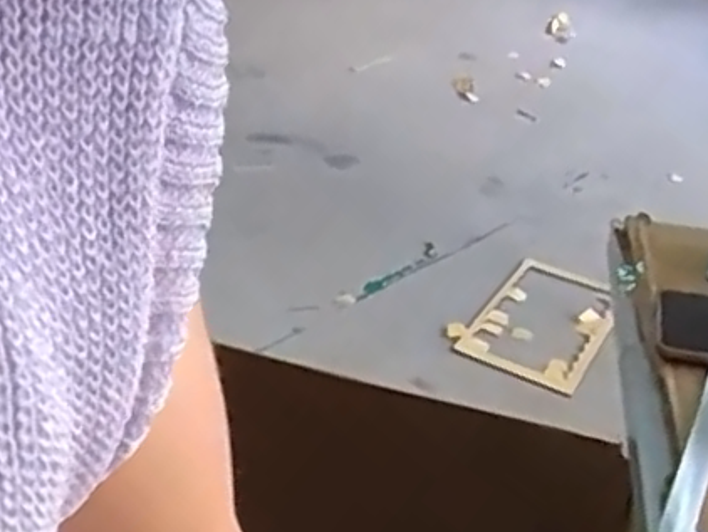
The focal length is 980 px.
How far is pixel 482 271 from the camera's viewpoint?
182.1 cm

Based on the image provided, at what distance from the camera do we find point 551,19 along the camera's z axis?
2.69 meters

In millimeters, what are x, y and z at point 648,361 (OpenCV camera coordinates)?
(198, 64, 658)

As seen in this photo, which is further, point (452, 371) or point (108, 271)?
point (452, 371)

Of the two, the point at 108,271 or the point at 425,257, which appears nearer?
the point at 108,271

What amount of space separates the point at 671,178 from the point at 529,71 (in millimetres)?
551

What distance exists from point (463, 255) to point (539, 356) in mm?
309

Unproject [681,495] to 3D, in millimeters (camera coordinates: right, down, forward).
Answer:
(185, 129, 554)

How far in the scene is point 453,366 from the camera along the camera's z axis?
1.62m

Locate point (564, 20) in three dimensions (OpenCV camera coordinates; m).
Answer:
(0.565, -0.658, 2.585)

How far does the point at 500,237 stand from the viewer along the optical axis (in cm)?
190.3

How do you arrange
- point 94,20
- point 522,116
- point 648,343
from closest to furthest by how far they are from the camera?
point 94,20 → point 648,343 → point 522,116

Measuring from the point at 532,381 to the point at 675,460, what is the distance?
1012 millimetres

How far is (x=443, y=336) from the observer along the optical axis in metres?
1.65

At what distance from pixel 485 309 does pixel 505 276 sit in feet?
0.38

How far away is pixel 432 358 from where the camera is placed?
163.6 cm

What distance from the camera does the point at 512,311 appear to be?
1746 millimetres

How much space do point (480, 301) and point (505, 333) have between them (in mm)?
74

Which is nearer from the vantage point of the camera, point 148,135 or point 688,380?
point 148,135

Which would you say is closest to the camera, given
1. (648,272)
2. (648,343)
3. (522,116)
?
(648,343)

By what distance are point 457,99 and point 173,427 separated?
7.204 ft

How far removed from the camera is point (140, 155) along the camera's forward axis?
19.0 cm

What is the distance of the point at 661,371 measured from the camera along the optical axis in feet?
2.13
